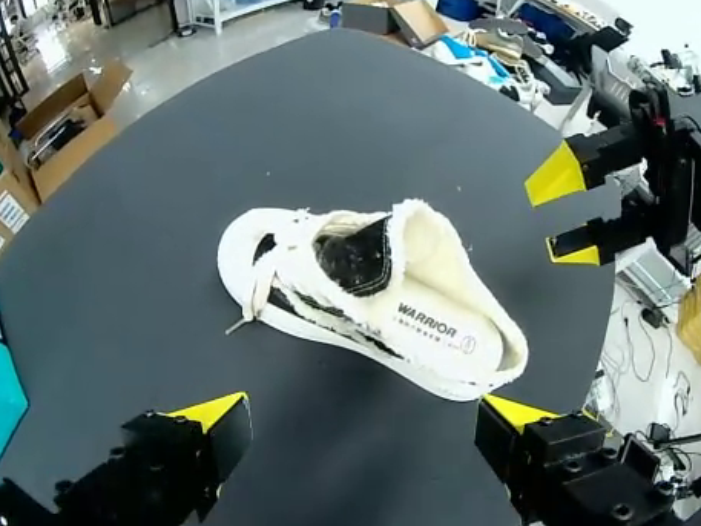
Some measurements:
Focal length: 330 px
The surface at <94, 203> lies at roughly 12.3 inches from the camera.
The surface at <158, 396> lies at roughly 8.7 inches from the camera.
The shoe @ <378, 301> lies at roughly 6.8 inches from the camera.
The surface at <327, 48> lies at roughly 20.7 inches from the camera.
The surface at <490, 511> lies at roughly 7.7 inches from the camera.
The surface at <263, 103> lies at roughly 16.2 inches from the camera.
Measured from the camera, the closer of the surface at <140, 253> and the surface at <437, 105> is the surface at <140, 253>.
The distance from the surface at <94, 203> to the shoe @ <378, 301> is 15.0 inches.
